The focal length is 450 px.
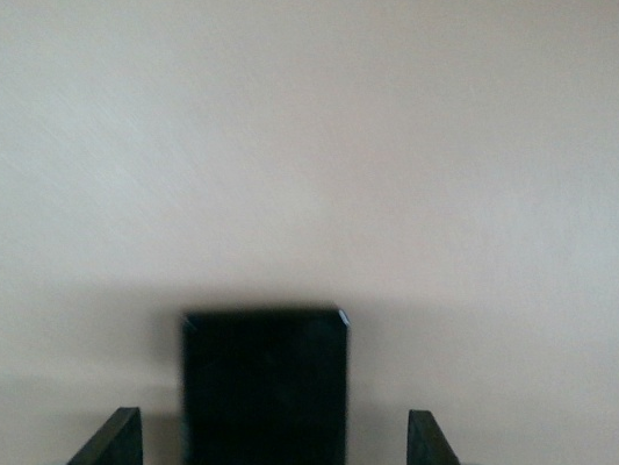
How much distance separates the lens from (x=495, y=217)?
0.216m

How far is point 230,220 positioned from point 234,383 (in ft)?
0.218

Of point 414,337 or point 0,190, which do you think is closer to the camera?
point 0,190

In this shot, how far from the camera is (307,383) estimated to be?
174 mm

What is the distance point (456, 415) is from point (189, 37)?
20.9 centimetres

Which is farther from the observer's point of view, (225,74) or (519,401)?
(519,401)

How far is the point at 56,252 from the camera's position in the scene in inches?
7.05

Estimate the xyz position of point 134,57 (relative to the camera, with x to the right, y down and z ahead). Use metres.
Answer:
(-0.072, -0.071, 0.185)

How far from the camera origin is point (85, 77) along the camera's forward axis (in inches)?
7.19

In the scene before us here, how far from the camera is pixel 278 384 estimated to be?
17.2 cm

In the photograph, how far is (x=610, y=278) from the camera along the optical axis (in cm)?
23.0

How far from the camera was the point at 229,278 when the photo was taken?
19.1 cm

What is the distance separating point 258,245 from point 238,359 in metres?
0.049

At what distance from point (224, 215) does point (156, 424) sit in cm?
9.3

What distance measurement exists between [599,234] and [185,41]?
0.716 ft

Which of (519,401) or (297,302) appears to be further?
(519,401)

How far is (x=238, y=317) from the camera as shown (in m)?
0.174

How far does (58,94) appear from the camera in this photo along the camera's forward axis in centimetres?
18.1

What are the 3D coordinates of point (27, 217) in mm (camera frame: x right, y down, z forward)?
(-113, -6, 178)

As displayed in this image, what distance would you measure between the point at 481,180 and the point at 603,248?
77 millimetres

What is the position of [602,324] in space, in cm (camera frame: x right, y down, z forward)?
(15.0, 4.7, 22.9)
